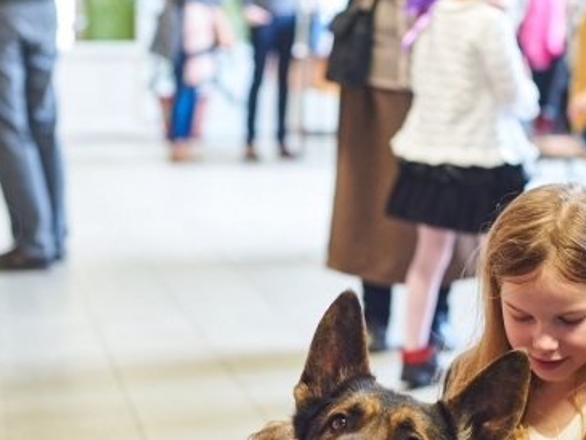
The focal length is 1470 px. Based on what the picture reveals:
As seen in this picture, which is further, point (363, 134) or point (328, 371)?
point (363, 134)

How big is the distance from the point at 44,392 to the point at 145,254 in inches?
125

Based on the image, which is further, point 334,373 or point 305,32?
point 305,32

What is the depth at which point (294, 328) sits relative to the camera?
6.25 meters

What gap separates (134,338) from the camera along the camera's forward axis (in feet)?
20.0

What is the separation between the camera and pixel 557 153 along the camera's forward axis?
817 cm

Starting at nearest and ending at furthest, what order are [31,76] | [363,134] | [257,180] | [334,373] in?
[334,373] < [363,134] < [31,76] < [257,180]

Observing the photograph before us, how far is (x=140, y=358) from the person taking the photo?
5.72m

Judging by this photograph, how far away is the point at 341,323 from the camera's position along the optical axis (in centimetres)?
222

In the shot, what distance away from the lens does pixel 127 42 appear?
17.5 meters

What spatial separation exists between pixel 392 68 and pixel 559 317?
300 cm

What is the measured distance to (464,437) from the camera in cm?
219

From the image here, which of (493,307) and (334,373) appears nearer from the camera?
(334,373)

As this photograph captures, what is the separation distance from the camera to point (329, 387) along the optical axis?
2.24m

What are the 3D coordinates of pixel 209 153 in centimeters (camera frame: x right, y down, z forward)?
(-82, -66, 1457)

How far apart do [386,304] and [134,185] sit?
21.1ft

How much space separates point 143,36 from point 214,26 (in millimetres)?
3492

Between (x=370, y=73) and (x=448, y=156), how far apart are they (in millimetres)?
658

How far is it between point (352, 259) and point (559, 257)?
306cm

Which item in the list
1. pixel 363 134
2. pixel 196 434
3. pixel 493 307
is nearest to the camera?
pixel 493 307

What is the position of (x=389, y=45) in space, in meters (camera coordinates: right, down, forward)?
(0.35, -0.63, 5.39)

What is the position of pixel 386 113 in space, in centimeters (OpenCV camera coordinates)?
(35, -40, 549)

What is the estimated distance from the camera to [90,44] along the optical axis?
57.1 ft
